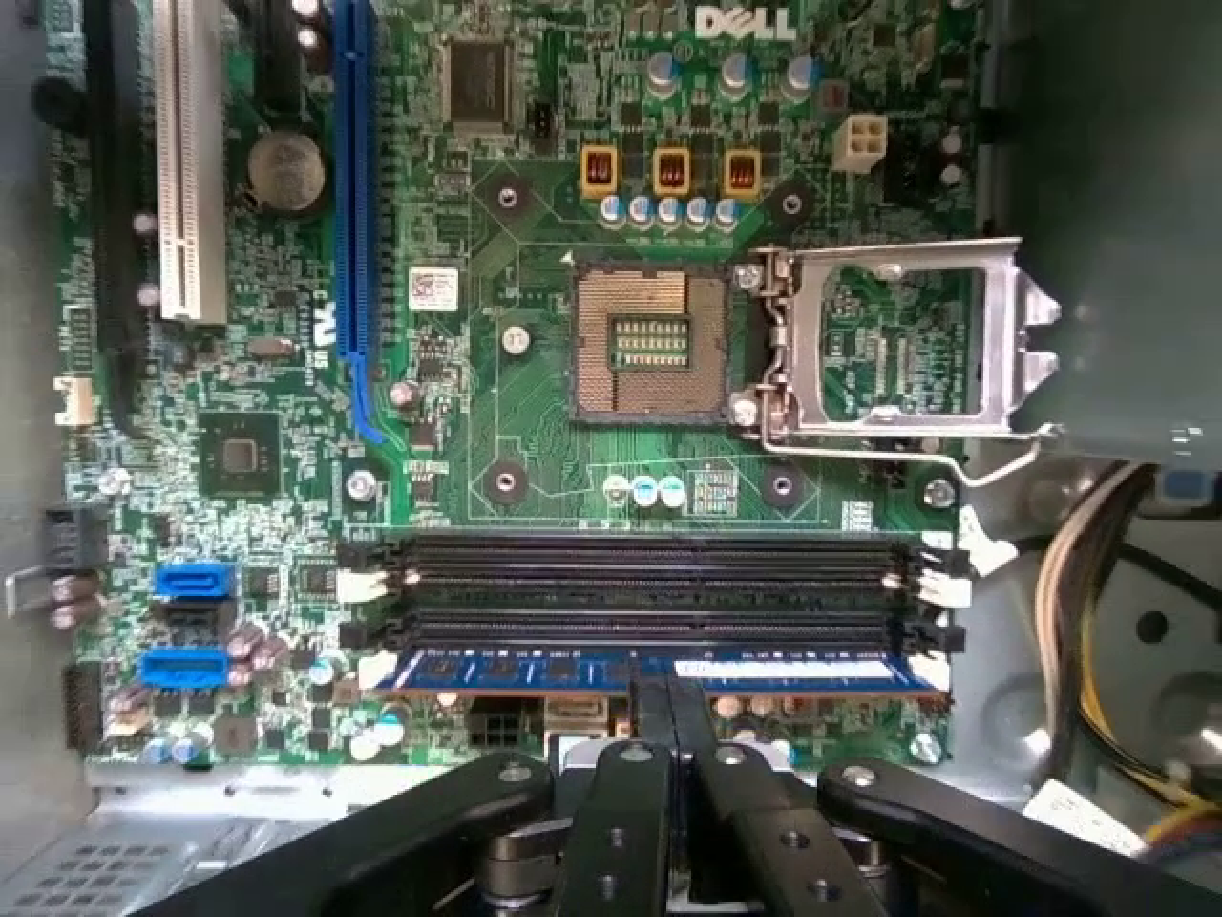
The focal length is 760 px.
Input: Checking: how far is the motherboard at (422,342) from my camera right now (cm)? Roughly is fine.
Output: 20 cm
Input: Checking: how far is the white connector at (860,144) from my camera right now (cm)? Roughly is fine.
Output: 19 cm
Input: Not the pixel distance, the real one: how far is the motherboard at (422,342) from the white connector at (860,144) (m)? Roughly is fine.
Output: 0.12 m
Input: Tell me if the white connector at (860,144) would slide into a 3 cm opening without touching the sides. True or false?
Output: true
